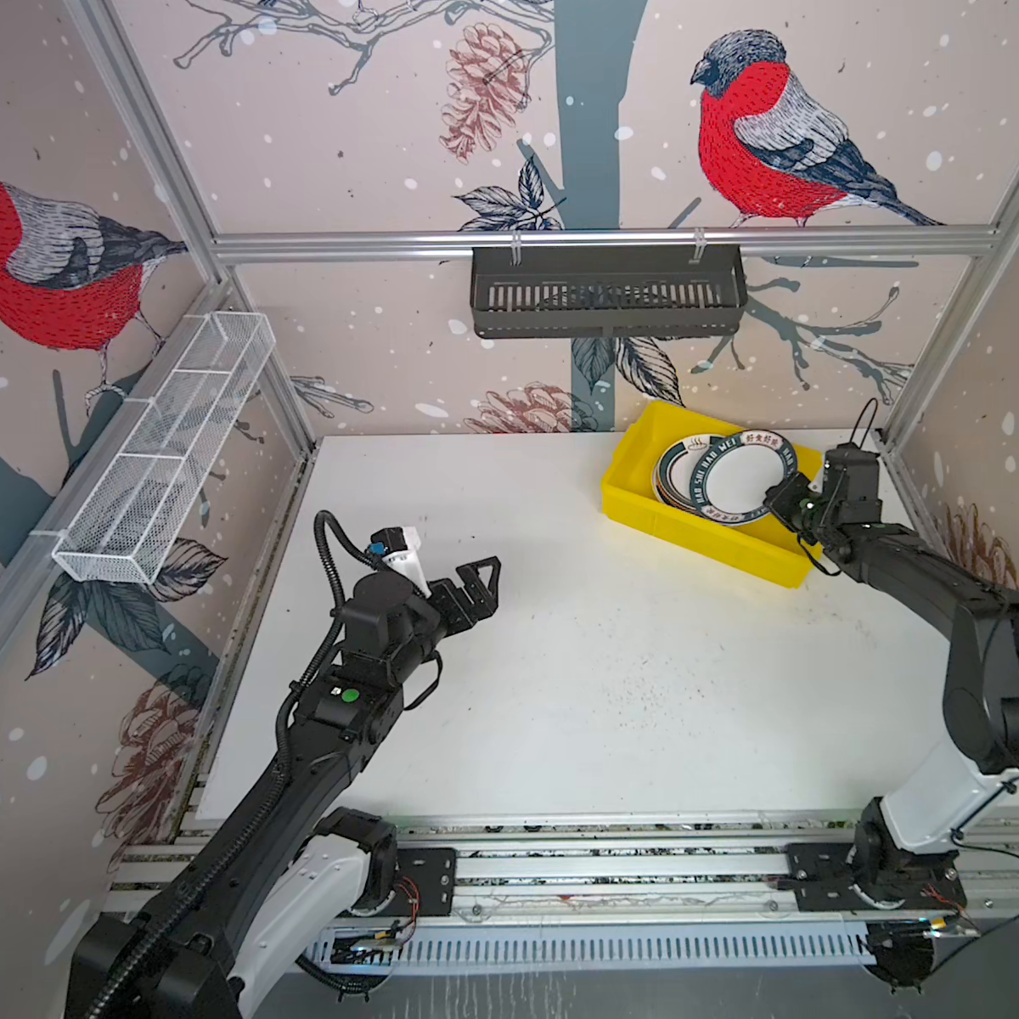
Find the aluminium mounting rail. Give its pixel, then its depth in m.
(546, 873), 0.763 m
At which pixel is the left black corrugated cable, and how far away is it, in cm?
(245, 820), 47.1 cm
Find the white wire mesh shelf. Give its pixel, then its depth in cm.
(117, 515), 72.7 cm
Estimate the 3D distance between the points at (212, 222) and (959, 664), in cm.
112.1
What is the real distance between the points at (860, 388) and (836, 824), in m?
0.793
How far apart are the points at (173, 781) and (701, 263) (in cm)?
108.9
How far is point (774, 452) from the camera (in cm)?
100.9
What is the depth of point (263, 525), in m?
1.165
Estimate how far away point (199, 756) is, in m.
0.900
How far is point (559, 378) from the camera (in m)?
1.203
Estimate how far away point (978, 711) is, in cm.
48.7
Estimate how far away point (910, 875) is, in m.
0.684
